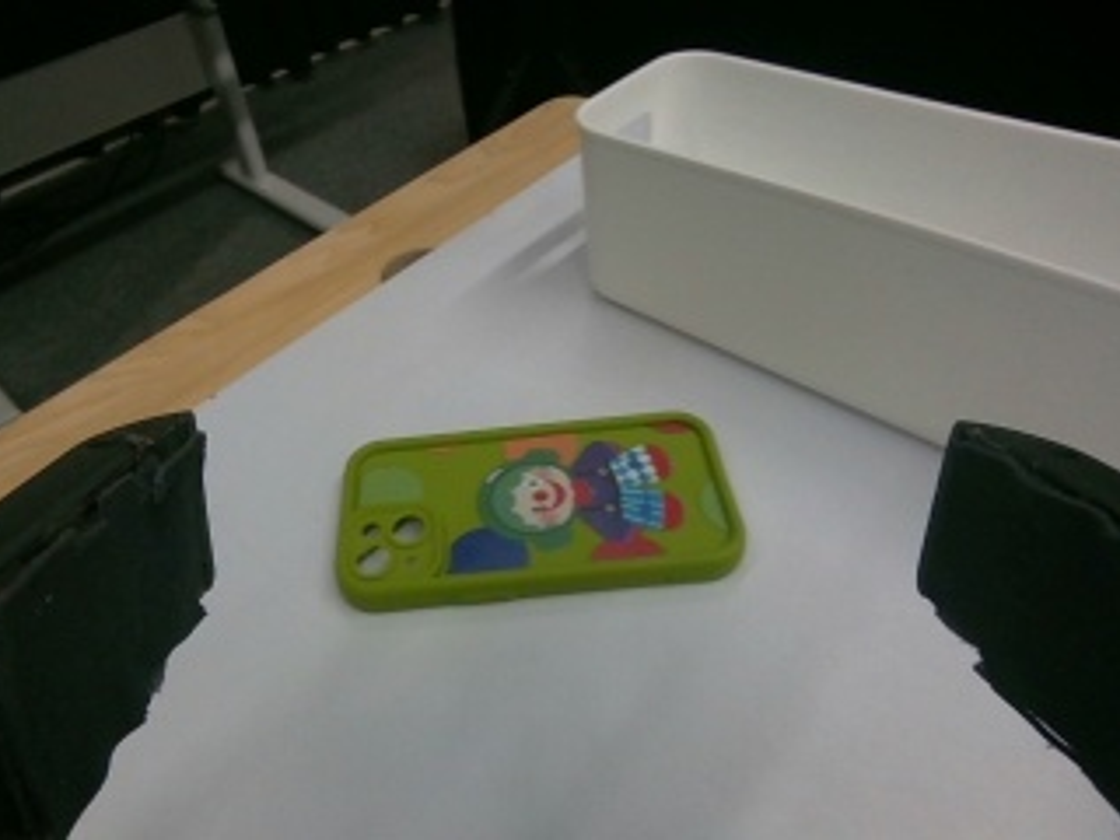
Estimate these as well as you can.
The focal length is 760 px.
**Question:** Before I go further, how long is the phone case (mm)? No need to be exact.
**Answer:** 149 millimetres

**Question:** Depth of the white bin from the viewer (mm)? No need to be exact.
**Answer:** 251 millimetres

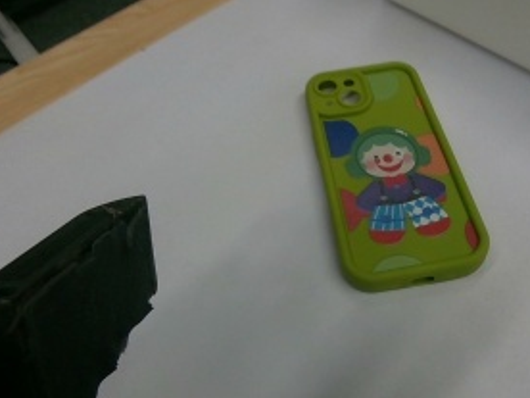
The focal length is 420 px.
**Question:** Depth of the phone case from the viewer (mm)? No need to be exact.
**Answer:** 216 millimetres

